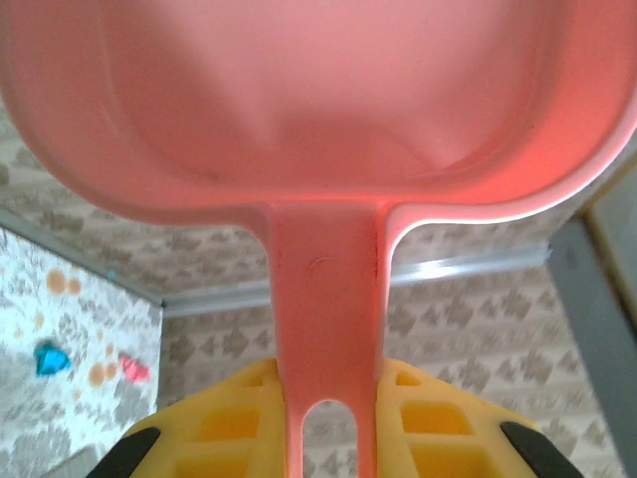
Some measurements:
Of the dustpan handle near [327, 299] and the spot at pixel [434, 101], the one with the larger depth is the spot at pixel [434, 101].
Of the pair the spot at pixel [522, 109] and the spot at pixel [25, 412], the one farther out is the spot at pixel [25, 412].
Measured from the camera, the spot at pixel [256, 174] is four inches away.
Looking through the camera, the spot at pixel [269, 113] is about four inches away.
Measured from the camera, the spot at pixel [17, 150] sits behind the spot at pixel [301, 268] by fifteen inches.
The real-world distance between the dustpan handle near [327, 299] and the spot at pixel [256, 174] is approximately two inches.
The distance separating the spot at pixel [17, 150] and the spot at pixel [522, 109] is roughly twenty-two inches.
